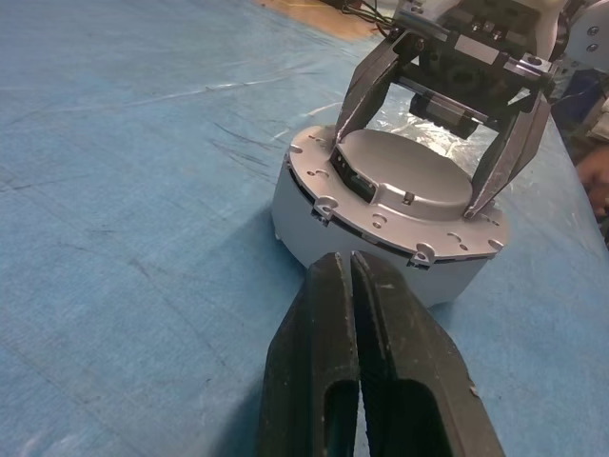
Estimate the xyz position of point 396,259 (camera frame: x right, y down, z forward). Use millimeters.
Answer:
(29, 9, 121)

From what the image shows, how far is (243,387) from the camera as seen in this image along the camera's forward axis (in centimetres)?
10.8

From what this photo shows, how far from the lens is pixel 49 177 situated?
15.2 centimetres

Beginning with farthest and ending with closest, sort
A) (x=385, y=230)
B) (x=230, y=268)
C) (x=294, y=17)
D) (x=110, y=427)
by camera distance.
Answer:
1. (x=294, y=17)
2. (x=230, y=268)
3. (x=385, y=230)
4. (x=110, y=427)

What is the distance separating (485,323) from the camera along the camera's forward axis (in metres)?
0.160

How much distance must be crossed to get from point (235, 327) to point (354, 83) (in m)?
0.114

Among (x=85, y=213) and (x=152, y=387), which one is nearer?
(x=152, y=387)

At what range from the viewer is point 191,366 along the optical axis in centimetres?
10.9

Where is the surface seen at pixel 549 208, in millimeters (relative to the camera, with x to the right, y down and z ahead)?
(187, -17, 286)

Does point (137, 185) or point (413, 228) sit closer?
point (413, 228)

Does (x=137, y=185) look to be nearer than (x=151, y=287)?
No

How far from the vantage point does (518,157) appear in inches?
5.93

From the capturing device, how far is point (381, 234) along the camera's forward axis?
120 millimetres

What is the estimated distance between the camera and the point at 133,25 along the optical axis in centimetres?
34.9

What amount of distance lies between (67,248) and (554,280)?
0.233m

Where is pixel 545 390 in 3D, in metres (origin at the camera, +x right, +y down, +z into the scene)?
(0.090, 0.061, 0.140)

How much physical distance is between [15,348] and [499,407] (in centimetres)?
15.0

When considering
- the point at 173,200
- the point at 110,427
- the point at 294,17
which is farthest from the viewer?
the point at 294,17

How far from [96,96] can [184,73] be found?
0.284 feet

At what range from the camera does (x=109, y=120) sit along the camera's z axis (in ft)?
0.659

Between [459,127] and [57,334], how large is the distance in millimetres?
189

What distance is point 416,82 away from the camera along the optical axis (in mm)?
186
